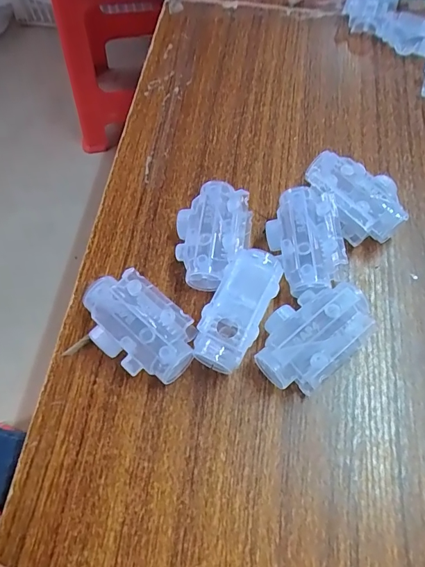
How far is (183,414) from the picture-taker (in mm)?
232

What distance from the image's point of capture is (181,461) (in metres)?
0.22

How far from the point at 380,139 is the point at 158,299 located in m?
0.21

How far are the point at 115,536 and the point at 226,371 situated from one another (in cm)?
9.9

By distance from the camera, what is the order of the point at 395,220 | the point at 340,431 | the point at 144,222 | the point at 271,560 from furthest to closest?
the point at 144,222 > the point at 395,220 > the point at 340,431 > the point at 271,560

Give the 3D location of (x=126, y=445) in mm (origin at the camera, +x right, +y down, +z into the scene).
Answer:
(-47, 89, 225)

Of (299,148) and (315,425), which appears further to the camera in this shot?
(299,148)

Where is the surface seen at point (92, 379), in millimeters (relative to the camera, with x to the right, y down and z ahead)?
(-70, 56, 240)

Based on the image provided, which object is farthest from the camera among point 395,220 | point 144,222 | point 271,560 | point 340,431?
point 144,222

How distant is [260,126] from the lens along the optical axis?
1.038 ft

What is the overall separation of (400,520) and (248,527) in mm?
78

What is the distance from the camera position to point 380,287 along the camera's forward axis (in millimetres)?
262

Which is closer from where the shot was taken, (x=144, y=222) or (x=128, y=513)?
(x=128, y=513)

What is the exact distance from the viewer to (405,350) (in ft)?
0.81

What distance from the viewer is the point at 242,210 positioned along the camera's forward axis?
25.4 centimetres

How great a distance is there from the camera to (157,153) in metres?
0.30

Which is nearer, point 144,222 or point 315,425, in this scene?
point 315,425

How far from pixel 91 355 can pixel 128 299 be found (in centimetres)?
4.5

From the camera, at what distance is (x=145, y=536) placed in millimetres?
207

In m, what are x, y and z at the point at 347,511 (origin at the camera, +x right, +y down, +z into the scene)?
(0.069, 0.117, 0.211)

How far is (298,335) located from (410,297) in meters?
0.09

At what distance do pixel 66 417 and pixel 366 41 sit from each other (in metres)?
0.38

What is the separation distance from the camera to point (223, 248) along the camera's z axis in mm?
242
